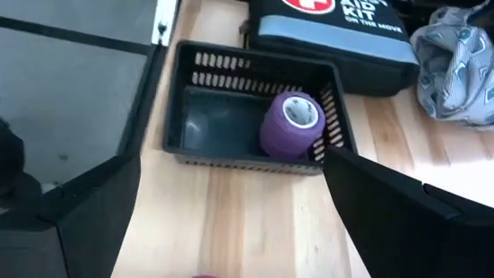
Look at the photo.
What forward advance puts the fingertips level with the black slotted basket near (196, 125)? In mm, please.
I'd say 162 mm.
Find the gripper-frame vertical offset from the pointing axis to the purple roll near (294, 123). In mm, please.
The gripper's vertical error to the purple roll near (294, 123), expressed in its own frame, is 33 mm down.
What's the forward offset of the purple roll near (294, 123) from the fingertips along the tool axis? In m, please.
Something like 0.122 m.
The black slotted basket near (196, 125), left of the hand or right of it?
Easy: left.
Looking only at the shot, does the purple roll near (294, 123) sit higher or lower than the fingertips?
In the shot, the purple roll near (294, 123) appears higher than the fingertips.
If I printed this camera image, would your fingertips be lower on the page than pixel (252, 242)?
No.
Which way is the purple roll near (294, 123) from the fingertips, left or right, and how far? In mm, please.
My estimate is 56 mm to the right.
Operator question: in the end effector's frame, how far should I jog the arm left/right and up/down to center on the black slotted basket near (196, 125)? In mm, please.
The gripper should go 26 mm to the left and 52 mm down.
